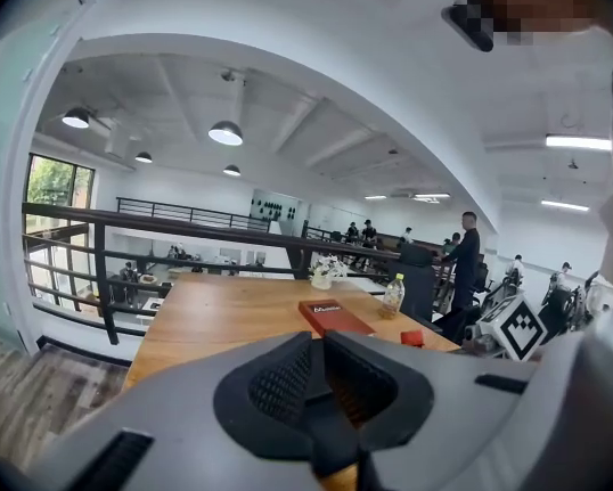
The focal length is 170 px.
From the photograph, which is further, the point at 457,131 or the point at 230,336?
the point at 457,131

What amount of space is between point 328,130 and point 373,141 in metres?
1.17

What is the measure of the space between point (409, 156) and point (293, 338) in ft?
16.70

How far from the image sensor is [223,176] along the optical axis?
5.86m

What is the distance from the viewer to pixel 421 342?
0.581ft

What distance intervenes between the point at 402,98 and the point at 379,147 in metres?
2.99

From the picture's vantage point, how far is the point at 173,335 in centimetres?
35.5

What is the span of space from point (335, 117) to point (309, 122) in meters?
0.74

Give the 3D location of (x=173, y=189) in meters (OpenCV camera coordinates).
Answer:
(-4.771, -1.970, 5.152)

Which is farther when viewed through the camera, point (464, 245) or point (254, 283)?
point (464, 245)

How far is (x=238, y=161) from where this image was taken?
18.470 ft

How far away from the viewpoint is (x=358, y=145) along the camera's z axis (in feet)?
13.30

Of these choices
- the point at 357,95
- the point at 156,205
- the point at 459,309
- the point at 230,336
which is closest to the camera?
the point at 230,336

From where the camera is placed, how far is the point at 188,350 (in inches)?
12.97

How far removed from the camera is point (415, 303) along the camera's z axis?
1097mm

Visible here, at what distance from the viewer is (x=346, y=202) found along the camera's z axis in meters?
7.18

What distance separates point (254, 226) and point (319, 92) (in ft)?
19.71

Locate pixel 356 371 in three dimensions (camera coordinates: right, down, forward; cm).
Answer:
(2.4, 6.4, 7.3)

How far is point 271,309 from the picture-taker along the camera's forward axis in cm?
62.0

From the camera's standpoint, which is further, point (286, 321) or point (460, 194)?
point (460, 194)

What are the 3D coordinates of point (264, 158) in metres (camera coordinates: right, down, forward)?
(-1.579, -3.245, 5.949)

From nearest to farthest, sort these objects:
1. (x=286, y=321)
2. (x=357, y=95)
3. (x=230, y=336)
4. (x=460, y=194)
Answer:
1. (x=230, y=336)
2. (x=286, y=321)
3. (x=357, y=95)
4. (x=460, y=194)

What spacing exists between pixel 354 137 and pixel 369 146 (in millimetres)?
455
